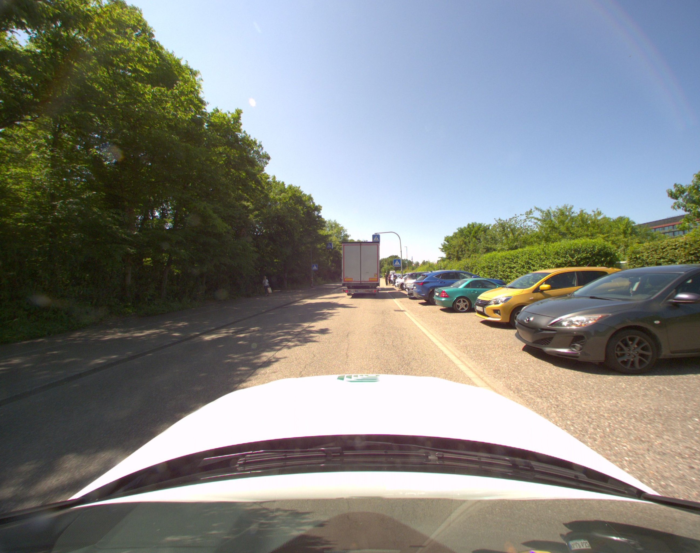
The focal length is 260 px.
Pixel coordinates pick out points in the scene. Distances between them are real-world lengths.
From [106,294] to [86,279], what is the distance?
232 centimetres

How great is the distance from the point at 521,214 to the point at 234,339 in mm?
35818

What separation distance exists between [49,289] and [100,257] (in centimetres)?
167

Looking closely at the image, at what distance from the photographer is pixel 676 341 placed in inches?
142

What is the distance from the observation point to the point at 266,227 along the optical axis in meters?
25.1

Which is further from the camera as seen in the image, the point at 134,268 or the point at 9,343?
the point at 134,268

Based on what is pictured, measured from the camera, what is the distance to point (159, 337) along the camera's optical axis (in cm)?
721

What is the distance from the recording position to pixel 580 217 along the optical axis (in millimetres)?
15180

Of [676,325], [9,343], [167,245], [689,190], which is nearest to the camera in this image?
[676,325]

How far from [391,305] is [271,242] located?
51.0ft

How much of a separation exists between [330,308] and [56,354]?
849 cm

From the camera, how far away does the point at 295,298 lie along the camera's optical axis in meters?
19.4

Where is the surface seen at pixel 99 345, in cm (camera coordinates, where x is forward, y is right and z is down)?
(641, -600, 162)

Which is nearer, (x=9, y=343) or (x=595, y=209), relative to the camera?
(x=9, y=343)

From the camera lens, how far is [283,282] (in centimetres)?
3473

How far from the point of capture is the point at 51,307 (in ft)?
28.9

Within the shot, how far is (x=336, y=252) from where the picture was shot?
209 feet

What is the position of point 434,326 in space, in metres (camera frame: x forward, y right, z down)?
(7.71, 2.50, 1.46)

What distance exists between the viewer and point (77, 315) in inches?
391

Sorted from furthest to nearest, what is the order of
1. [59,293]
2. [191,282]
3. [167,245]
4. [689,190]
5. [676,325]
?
[191,282] > [167,245] > [59,293] > [689,190] > [676,325]

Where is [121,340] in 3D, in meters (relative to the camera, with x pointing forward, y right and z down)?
(6.84, -5.84, 1.62)

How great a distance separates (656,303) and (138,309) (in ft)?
51.6

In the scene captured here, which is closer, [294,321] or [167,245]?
[294,321]
